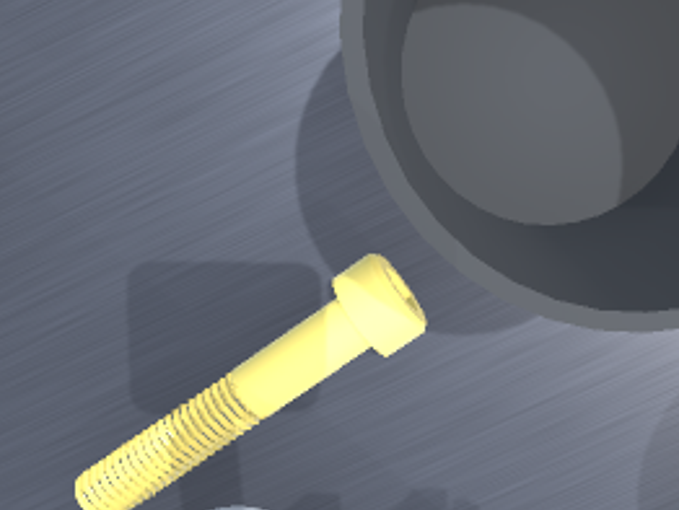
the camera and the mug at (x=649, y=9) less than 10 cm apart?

nope

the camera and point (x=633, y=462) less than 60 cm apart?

yep

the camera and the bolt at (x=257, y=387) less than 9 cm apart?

nope

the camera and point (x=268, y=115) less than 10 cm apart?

nope

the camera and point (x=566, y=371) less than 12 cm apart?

nope

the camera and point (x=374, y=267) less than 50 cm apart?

yep

